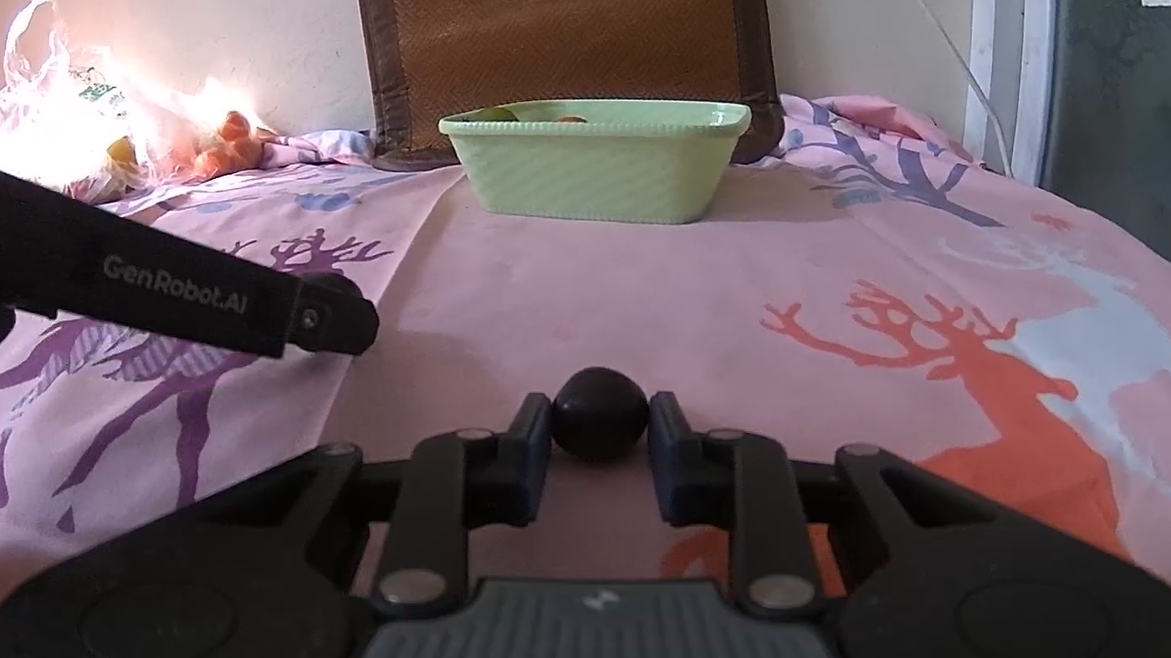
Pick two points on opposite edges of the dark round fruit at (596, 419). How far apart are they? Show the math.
Actual size ≈ 2.1 cm
Endpoints: (578, 456), (620, 374)
Size in the image = sqrt((620 - 578)^2 + (456 - 374)^2) = 92 px
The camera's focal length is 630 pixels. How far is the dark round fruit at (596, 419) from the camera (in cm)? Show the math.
Distance = focal length * actual size / size in the image = 630 * 2.1 / 92 = 14.4 cm
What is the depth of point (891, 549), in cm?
6.0
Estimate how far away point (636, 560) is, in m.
0.127
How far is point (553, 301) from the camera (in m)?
0.239
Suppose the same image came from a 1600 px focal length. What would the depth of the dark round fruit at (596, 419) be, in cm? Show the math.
Distance = focal length * actual size / size in the image = 1600 * 2.1 / 92 = 36.5 cm
